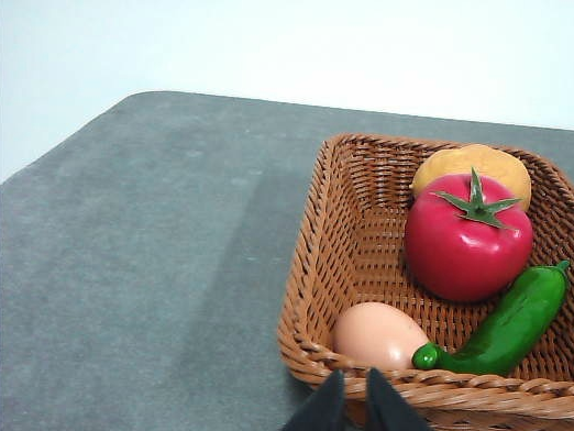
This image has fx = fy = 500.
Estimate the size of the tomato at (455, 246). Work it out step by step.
Physical size ≈ 8.2 cm
Endpoints: (420, 282), (510, 192)
Size in pixels = √((510 − 420)² + (282 − 192)²) = 127 px
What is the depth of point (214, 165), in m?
0.507
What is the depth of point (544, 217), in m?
0.385
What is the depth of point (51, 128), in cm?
70.8
